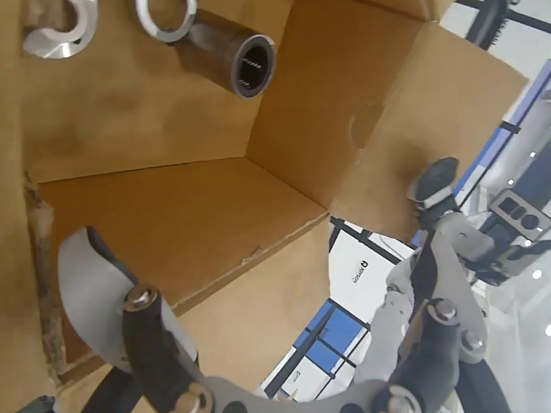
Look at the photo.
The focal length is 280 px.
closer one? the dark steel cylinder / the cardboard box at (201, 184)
The dark steel cylinder, by the look of it.
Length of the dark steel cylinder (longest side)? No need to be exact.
Roughly 0.07m at its longest.
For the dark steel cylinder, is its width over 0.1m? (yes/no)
no
